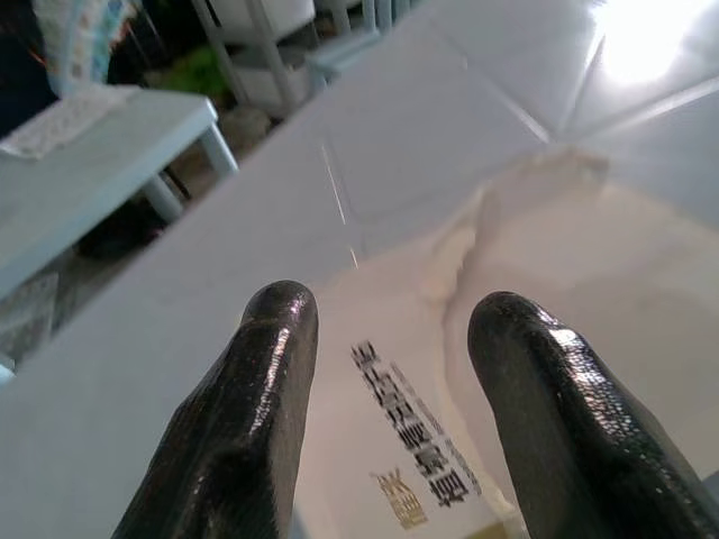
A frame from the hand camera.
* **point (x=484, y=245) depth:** 7 inches
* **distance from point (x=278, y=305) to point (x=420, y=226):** 5 inches
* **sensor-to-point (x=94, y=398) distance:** 7 inches
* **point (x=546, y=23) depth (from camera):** 13 inches
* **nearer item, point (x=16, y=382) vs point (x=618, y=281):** Point (x=618, y=281)
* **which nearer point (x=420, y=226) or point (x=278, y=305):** Point (x=278, y=305)
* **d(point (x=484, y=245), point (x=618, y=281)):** 2 inches
